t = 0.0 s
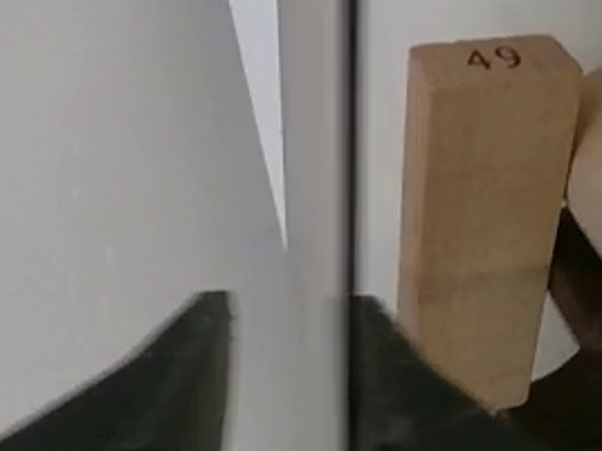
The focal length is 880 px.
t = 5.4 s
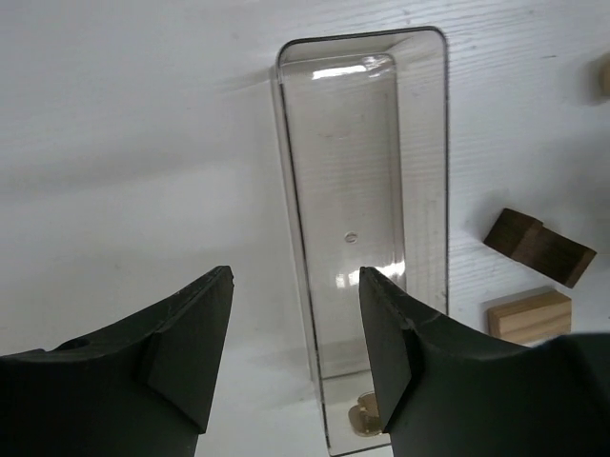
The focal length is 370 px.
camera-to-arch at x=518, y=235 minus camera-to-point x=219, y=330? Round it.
I'd say 0.11 meters.
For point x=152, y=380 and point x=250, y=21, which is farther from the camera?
Looks like point x=250, y=21.
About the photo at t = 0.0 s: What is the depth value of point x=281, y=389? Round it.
I'd estimate 0.55 meters.
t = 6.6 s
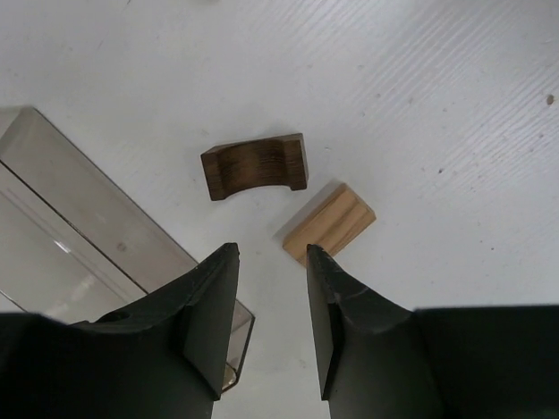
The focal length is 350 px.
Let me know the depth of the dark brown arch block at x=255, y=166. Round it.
The dark brown arch block at x=255, y=166 sits about 0.22 meters away.
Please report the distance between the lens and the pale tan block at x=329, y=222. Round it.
0.23 meters or so.
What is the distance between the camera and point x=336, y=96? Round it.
The depth is 0.21 meters.
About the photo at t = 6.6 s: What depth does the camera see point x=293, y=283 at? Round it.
Around 0.26 meters.
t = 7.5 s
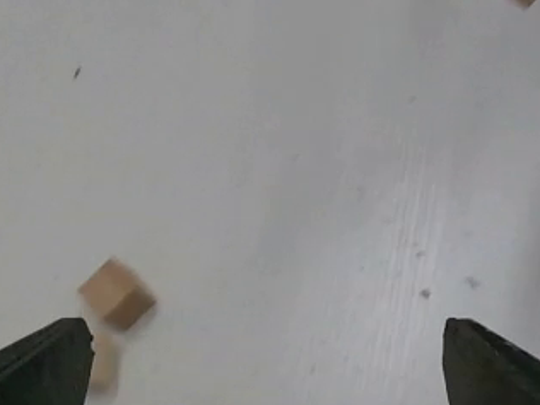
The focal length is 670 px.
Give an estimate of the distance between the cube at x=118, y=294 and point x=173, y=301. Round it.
About 0.04 meters apart.
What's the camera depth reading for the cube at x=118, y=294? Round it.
Approximately 0.41 meters.
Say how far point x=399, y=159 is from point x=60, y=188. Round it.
About 0.25 meters.
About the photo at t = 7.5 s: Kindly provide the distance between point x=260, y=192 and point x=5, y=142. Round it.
About 0.22 meters, straight-line.
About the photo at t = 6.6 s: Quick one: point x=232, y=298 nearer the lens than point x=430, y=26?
yes
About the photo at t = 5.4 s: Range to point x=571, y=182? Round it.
0.26 meters from the camera.
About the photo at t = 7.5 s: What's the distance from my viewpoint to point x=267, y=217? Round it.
Maybe 0.43 meters.
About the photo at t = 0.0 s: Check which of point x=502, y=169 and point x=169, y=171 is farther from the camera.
That would be point x=169, y=171.
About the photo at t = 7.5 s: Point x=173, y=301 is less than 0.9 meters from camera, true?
yes
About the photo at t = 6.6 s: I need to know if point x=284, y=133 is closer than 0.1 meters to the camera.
no
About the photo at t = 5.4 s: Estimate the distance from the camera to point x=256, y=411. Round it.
That's 0.28 meters.
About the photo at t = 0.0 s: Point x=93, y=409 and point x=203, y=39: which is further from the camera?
It's point x=203, y=39.
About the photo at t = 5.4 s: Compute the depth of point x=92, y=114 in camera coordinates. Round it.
The depth is 0.21 meters.
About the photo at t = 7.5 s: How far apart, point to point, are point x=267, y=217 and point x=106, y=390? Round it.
Best guess: 0.15 meters.
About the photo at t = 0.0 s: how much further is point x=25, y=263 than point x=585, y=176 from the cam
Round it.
Roughly 0.36 meters farther from the camera.
